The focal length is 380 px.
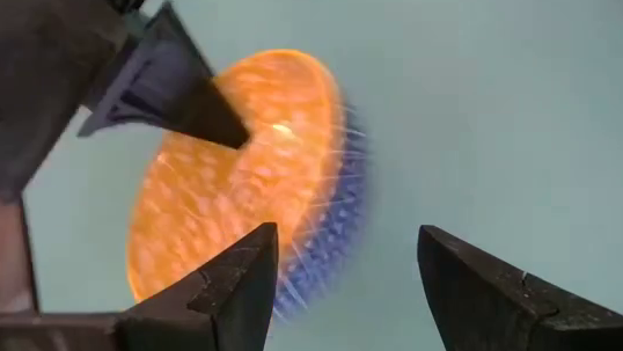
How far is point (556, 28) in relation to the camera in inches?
8.14

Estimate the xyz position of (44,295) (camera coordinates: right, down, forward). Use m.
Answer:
(-0.250, 0.113, 0.349)

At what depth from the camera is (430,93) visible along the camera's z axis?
8.99 inches

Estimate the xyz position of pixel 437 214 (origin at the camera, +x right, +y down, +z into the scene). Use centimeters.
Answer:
(7.2, 2.3, 21.5)

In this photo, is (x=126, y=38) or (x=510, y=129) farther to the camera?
(x=510, y=129)

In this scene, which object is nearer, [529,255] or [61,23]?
[61,23]

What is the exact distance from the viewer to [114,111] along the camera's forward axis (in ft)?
0.506

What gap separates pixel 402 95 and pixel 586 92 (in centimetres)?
9.7

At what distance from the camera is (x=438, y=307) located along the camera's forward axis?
0.092m

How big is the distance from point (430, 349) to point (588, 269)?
0.293ft

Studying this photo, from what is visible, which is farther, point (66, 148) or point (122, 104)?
point (66, 148)

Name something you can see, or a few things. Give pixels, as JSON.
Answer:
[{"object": "bowl", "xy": [254, 185]}]

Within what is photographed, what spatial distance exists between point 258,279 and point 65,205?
14.12 inches

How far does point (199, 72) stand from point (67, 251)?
10.90 inches

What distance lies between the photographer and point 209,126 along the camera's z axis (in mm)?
187

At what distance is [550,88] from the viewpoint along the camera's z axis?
20.3 cm

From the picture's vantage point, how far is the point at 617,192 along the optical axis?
0.184 m

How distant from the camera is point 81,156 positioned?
0.367m
